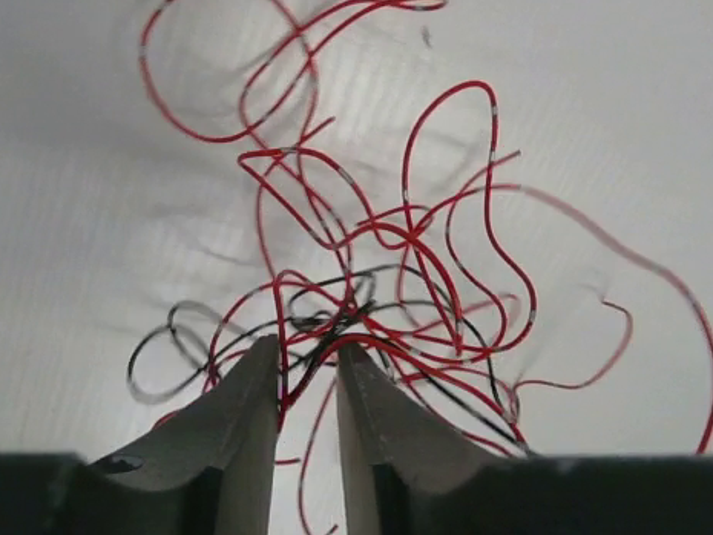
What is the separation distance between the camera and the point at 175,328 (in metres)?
0.208

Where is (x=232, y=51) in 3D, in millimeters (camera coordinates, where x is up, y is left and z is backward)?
(63, 36, -175)

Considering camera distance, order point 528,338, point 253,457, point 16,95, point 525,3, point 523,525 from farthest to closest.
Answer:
point 528,338, point 525,3, point 16,95, point 253,457, point 523,525

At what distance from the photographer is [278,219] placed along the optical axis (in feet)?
0.664

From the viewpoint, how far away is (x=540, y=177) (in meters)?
0.227

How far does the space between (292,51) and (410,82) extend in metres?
0.040

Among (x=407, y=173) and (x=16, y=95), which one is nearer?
(x=16, y=95)

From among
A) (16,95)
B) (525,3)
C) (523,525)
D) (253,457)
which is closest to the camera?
(523,525)

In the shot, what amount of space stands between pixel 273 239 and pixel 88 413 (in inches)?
3.72

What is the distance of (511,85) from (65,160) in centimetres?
14.5

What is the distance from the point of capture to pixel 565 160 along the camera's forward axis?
0.743ft

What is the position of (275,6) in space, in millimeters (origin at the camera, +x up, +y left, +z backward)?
(75, 24, -173)

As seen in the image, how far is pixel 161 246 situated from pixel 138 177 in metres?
0.024

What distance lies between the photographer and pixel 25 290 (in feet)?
0.610

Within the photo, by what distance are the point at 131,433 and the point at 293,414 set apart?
6.3 cm

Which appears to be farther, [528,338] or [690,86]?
[528,338]

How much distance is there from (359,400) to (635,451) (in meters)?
0.274

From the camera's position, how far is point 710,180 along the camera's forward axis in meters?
0.252

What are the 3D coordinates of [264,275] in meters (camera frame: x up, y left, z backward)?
(-0.003, 0.032, -0.210)

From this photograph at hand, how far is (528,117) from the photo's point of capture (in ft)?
0.702

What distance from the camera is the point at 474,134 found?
0.211 metres

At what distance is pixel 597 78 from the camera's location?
21.6 centimetres

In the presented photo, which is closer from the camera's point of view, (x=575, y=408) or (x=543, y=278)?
(x=543, y=278)
